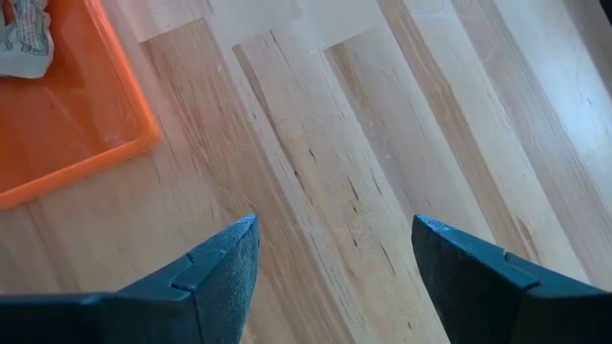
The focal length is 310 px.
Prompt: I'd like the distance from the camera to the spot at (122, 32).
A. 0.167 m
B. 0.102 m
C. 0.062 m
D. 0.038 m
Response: A

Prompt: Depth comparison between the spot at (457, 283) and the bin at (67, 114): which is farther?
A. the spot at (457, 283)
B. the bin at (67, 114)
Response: B

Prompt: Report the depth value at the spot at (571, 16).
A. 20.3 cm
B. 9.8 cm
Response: A

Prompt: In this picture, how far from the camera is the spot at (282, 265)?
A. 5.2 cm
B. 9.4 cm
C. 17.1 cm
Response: C

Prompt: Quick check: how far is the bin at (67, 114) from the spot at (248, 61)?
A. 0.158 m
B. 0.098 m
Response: B

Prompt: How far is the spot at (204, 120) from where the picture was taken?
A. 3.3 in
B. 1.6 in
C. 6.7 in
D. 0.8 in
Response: C

